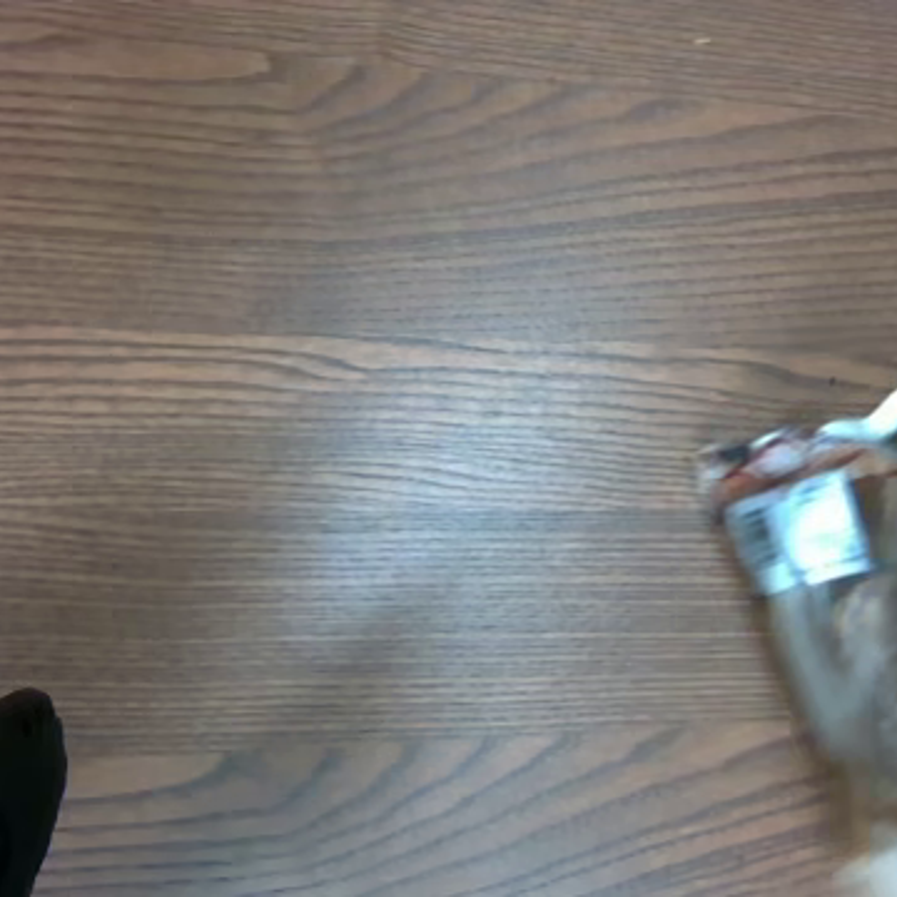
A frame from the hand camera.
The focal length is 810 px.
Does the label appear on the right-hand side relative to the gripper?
yep
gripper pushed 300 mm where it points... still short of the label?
nope
